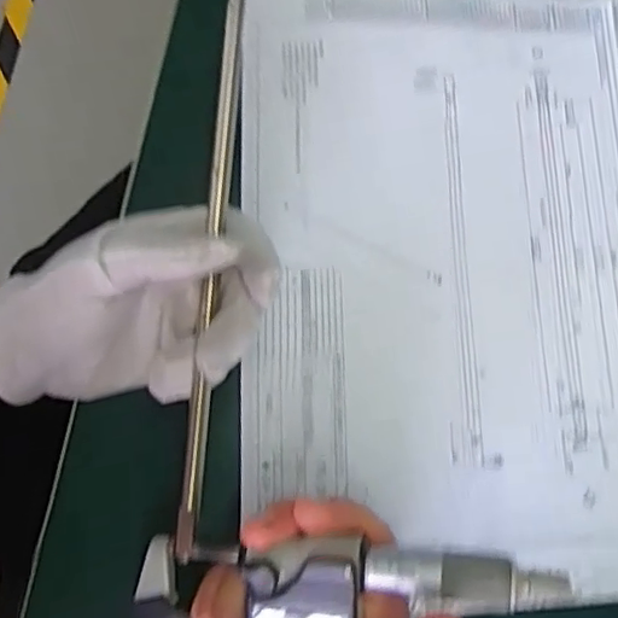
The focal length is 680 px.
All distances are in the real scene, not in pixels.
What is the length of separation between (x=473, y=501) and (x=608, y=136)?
0.207 m

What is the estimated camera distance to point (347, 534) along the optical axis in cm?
26.1

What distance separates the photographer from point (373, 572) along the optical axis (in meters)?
0.255

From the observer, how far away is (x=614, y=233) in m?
0.348

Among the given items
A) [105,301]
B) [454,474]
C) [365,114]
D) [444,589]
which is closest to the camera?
[444,589]

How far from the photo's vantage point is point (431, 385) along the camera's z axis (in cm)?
33.2

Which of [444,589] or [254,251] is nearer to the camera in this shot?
[444,589]

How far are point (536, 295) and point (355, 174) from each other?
112 mm

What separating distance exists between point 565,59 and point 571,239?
105mm

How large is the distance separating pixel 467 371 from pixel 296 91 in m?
0.168

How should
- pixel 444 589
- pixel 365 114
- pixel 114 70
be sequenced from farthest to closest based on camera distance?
1. pixel 114 70
2. pixel 365 114
3. pixel 444 589

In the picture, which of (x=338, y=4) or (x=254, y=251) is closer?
(x=254, y=251)

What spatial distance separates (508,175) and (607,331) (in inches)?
3.75

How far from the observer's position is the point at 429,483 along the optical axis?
1.050 ft

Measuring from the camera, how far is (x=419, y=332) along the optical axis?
0.337 metres

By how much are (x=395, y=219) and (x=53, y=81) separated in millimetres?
946

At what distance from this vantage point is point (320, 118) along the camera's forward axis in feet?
1.152

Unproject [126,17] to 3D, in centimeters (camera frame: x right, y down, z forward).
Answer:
(-31.2, -50.1, 114.6)

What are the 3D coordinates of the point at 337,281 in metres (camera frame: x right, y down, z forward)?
(0.015, -0.014, 0.337)

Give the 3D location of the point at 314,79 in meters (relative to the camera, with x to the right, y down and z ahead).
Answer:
(0.003, -0.122, 0.352)

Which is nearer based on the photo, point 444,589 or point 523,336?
point 444,589

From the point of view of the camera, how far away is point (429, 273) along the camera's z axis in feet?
1.122

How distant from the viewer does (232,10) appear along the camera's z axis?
0.298m
